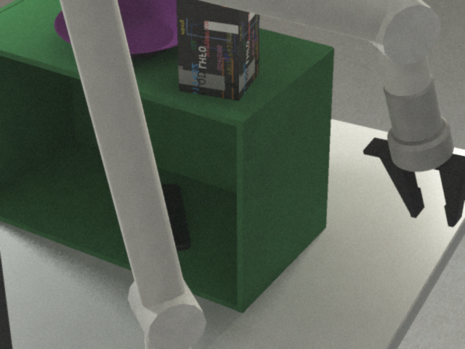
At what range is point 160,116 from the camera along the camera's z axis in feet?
5.281

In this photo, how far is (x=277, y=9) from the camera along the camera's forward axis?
106.7cm

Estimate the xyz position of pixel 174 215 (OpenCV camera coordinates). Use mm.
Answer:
(-74, 52, 1541)

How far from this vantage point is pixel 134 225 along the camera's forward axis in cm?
112.5

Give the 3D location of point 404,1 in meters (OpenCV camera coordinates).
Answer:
(0.158, -0.159, 1.117)

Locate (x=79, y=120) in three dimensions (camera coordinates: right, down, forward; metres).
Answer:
(-0.213, -0.075, 1.696)

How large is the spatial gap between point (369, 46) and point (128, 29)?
95.35 inches

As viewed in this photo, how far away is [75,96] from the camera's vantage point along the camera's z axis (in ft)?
5.505

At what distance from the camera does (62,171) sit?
5.407 ft

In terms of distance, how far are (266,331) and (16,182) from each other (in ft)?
1.465

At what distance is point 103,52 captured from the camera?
101.9 centimetres

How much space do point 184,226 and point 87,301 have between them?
17.1 cm

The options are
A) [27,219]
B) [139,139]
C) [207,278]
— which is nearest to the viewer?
[139,139]

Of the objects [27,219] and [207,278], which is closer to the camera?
[207,278]

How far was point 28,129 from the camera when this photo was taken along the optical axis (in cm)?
161.8

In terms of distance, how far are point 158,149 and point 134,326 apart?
13.17 inches

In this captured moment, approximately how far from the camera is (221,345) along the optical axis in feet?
4.423

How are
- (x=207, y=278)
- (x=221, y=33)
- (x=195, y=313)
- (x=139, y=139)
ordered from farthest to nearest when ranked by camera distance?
(x=207, y=278)
(x=221, y=33)
(x=195, y=313)
(x=139, y=139)

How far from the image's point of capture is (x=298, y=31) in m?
3.888

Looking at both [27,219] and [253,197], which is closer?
[253,197]

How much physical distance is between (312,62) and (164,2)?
0.219 m

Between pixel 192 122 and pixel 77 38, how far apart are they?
57.6 centimetres

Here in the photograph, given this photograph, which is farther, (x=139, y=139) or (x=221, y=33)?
(x=221, y=33)
